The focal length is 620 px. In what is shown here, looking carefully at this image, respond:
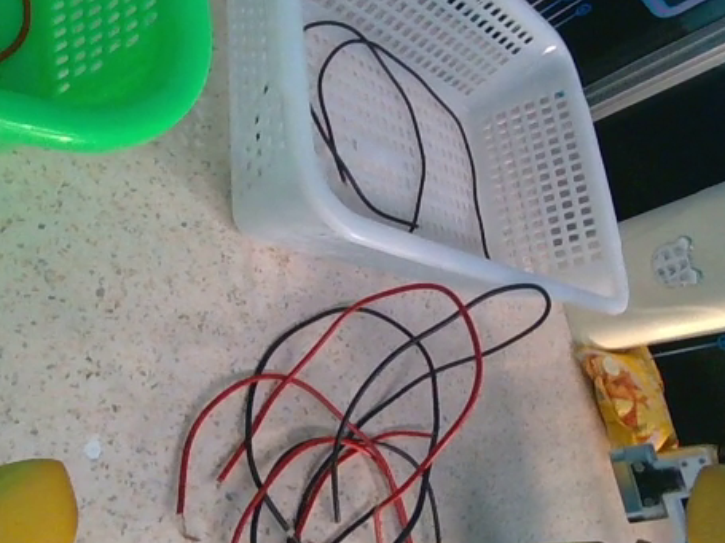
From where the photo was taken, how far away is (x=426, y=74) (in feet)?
1.79

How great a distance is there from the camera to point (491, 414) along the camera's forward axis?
49.2cm

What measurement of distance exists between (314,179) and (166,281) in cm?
10.7

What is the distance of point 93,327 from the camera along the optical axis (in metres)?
0.28

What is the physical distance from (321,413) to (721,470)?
0.30 m

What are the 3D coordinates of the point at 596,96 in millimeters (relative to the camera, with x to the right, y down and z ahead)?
(326, -244, 856)

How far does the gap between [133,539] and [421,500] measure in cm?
16.8

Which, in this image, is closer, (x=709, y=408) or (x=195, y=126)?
(x=195, y=126)

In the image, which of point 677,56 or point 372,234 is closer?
point 372,234

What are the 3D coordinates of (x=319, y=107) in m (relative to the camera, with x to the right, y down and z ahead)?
(-0.030, -0.115, 0.436)

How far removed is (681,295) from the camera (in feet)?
1.84

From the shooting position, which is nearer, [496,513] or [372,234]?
[372,234]

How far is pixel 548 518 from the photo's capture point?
1.668ft

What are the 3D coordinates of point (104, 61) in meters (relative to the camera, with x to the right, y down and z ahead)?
(-0.111, -0.091, 0.267)

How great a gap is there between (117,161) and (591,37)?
0.65 metres

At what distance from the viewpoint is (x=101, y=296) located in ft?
0.95

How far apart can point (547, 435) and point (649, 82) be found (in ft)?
1.73

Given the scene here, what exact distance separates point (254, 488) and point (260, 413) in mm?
38

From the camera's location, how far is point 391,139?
19.24 inches

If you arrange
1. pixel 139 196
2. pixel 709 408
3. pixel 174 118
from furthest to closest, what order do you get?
pixel 709 408
pixel 139 196
pixel 174 118

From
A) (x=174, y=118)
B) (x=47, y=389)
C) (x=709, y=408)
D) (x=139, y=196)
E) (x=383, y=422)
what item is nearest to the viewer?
(x=174, y=118)

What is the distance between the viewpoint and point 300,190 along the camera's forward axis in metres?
0.26

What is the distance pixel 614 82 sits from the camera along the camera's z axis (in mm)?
838
